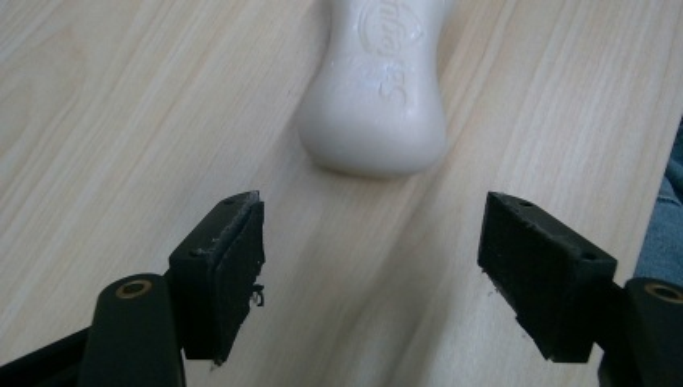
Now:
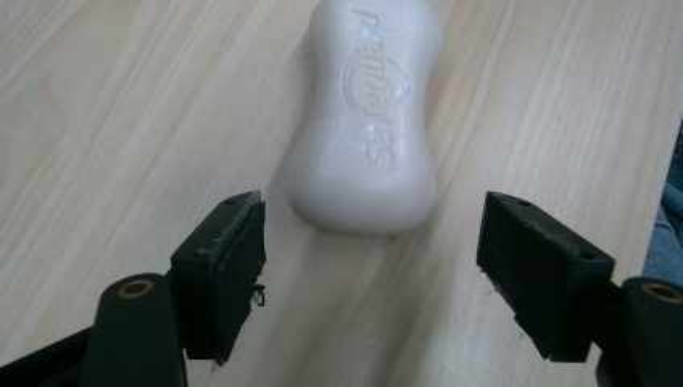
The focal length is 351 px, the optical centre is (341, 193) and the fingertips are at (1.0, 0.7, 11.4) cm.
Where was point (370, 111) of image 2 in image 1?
[384, 52]
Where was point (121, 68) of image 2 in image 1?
[142, 19]
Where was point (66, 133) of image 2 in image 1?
[88, 78]
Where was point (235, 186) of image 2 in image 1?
[250, 131]
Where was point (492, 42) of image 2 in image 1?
[504, 3]
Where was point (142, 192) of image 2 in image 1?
[159, 136]
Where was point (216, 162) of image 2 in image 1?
[231, 110]
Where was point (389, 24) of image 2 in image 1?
out of view
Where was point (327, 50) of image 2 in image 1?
out of view
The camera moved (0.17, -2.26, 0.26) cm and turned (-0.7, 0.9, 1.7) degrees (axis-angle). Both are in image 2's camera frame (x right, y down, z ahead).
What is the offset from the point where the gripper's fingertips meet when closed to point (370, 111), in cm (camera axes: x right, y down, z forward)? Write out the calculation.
In image 1: (384, 52)
Lens distortion: small
With the camera's turn undone = (384, 52) rotated by (0.7, -0.9, -1.7) degrees = (374, 46)
Disparity in y = 46 - 111 = -65 px
Pixels from centre = 46 - 193 = -147 px
Depth = (focal length × move down - pixels from centre × move ahead) / disparity = (351 × (-2.26) - (-147) × 0.26) / (-65) = (-793.26 - (-38.22)) / (-65) = -755.04 / (-65) = 11.6 cm
Right of the camera = (x - centre x) × depth / focal length = (370 - 341) × 11.6 / 351 = 1.0 cm
Down from the camera = (y - centre y) × depth / focal length = (111 - 193) × 11.6 / 351 = -2.7 cm
From the fingertips = (right, down, depth) - fingertips = (1.0, -2.7, 11.6) - (1.0, 0.7, 11.4) = (0.0, -3.4, 0.2) cm
If I closed now, would that point be between the fingertips? no
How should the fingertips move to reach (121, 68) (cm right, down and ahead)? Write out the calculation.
In image 1: (142, 19)
Lens distortion: small
With the camera's turn undone = (142, 19) rotated by (0.7, -0.9, -1.7) degrees = (128, 18)
Disparity in y = 18 - 68 = -50 px
Pixels from centre = 18 - 193 = -175 px
Depth = (focal length × move down - pixels from centre × move ahead) / disparity = (351 × (-2.26) - (-175) × 0.26) / (-50) = (-793.26 - (-45.5)) / (-50) = -747.76 / (-50) = 15.0 cm
Right of the camera = (x - centre x) × depth / focal length = (121 - 341) × 15.0 / 351 = -9.4 cm
Down from the camera = (y - centre y) × depth / focal length = (68 - 193) × 15.0 / 351 = -5.3 cm
From the fingertips = (right, down, depth) - fingertips = (-9.4, -5.3, 15.0) - (1.0, 0.7, 11.4) = (-10.4, -6.0, 3.6) cm
If I closed now, would that point be between the fingertips? no
